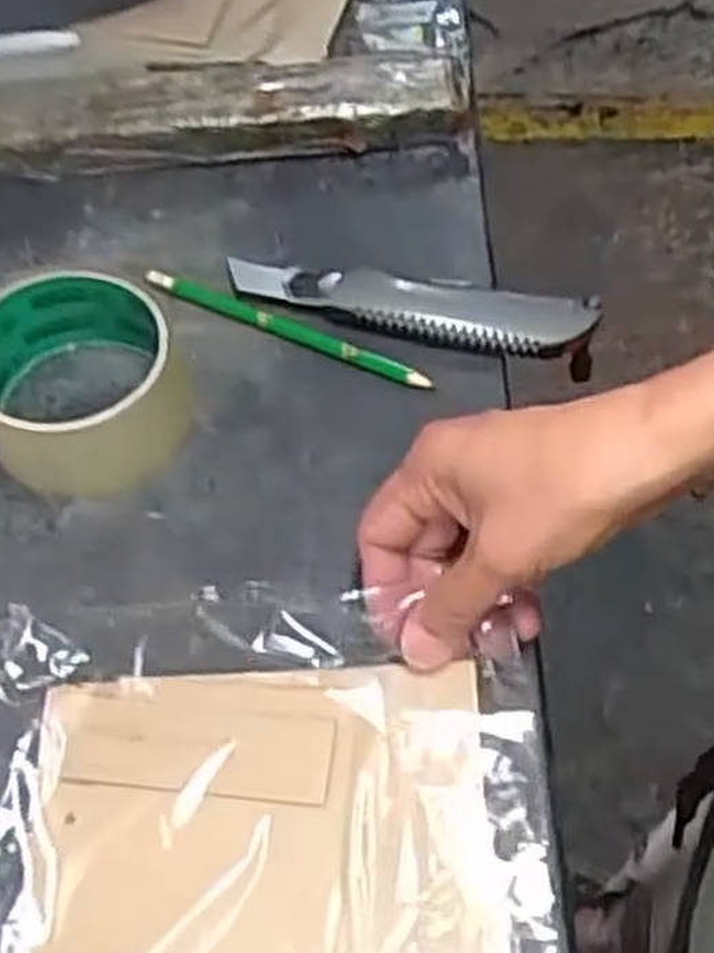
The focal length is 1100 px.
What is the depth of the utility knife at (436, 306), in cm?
53.3
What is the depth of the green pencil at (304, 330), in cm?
52.6
